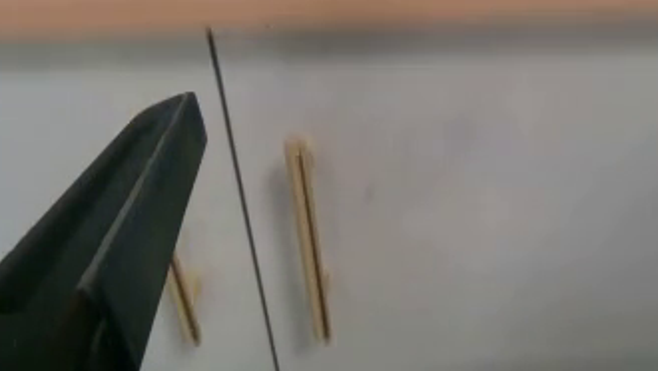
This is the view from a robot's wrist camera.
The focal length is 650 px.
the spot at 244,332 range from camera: 44.6 centimeters.
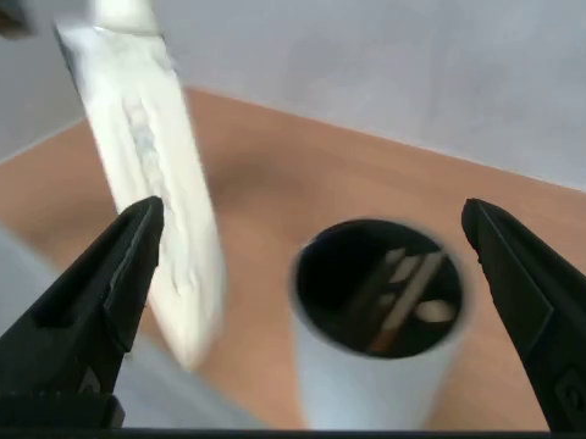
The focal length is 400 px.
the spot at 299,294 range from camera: 33.4 centimeters.
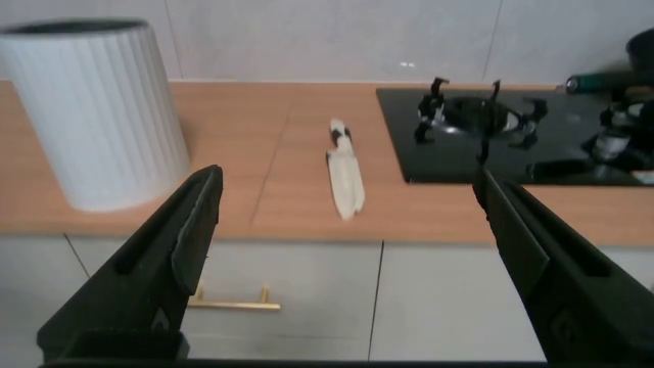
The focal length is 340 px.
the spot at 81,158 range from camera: 36.0 centimeters.
